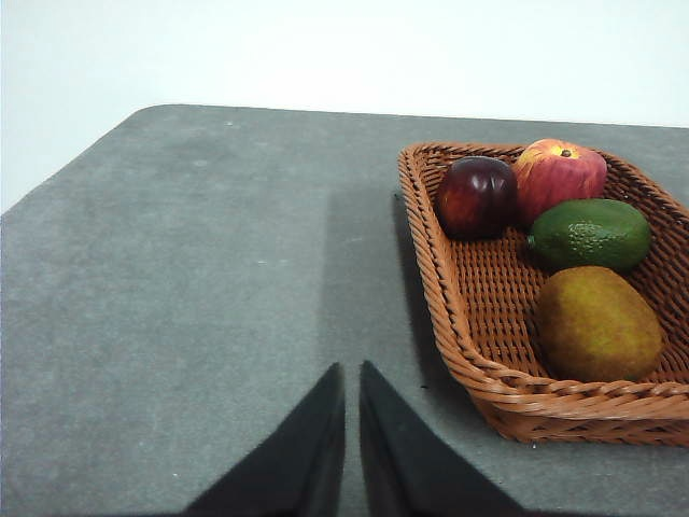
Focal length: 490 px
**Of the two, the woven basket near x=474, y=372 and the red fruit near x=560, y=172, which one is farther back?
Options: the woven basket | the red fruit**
the red fruit

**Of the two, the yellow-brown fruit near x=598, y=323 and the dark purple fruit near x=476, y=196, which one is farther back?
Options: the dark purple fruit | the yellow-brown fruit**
the dark purple fruit

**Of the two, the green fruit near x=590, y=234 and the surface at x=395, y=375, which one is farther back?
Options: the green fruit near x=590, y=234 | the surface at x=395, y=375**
the green fruit near x=590, y=234

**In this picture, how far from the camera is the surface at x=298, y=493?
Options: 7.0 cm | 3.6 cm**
7.0 cm

